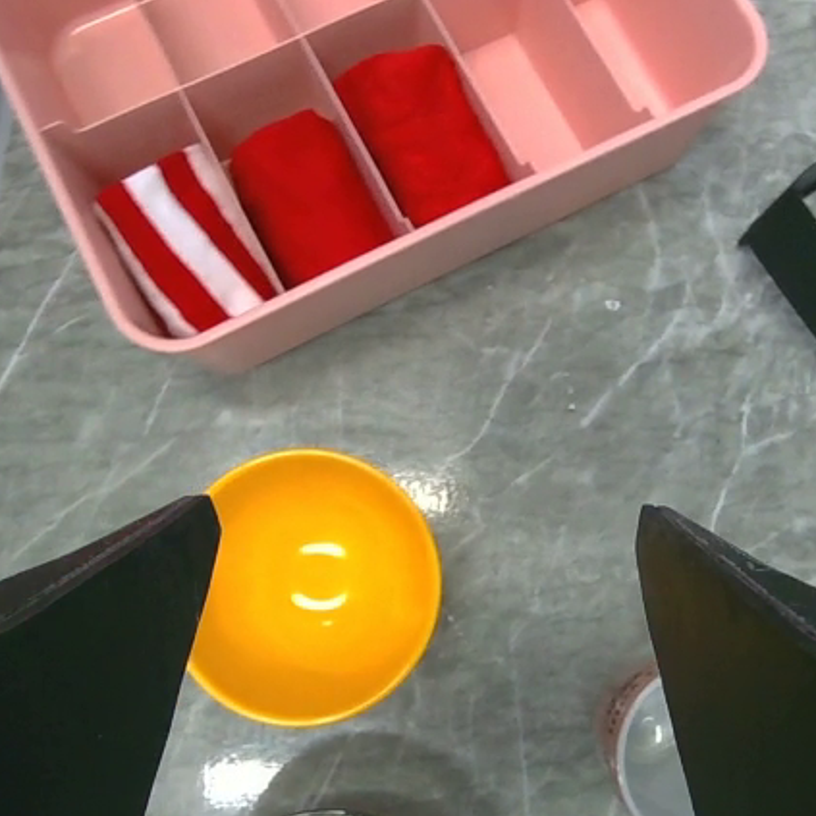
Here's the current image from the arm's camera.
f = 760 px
**Question:** The gripper should back off from the tray at x=600, y=66; which way should it move sideways?
**Answer:** Left

**Question:** Will the fingertips go beyond the tray at x=600, y=66 if the gripper is pushed forward 50 cm? (Y/N)
**Answer:** Y

